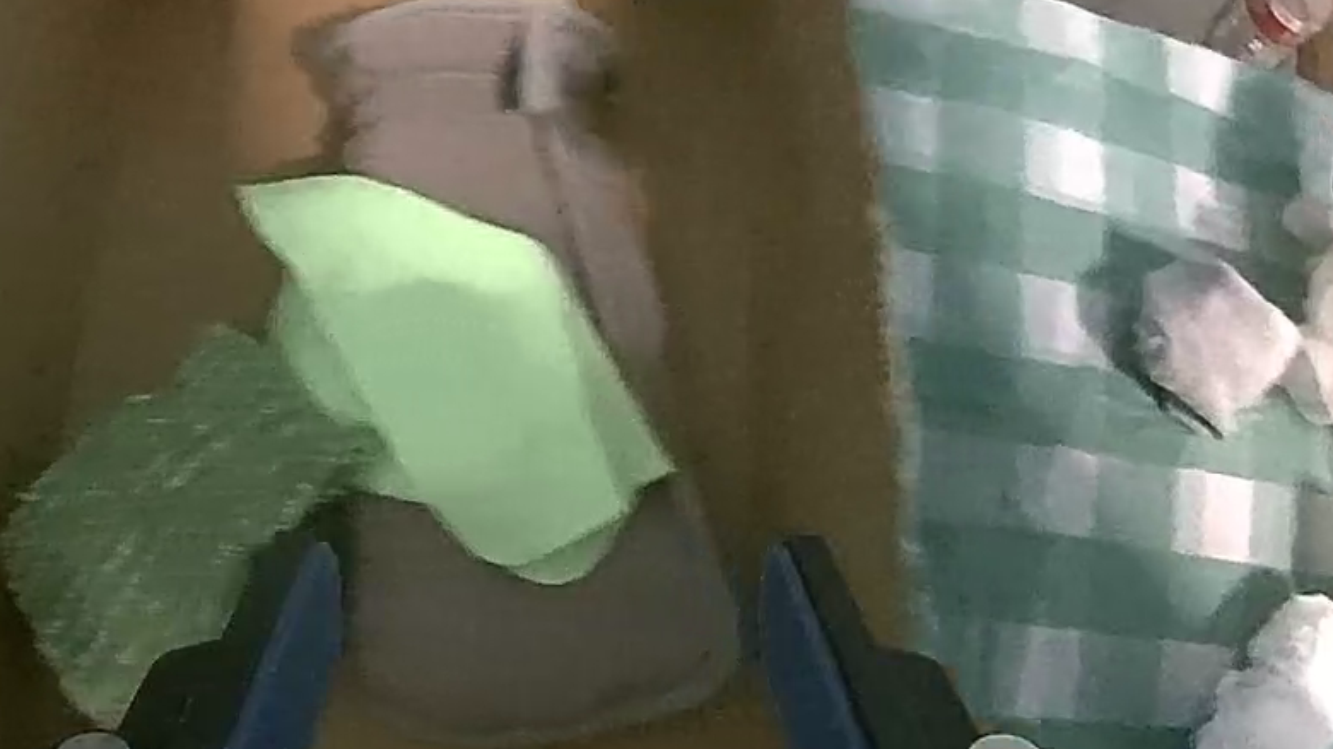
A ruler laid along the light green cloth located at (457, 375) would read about 13 centimeters.
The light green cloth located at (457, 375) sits 26 centimeters from the camera.
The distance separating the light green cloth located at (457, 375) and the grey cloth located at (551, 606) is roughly 7 centimeters.
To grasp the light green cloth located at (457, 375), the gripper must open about 7 centimeters.
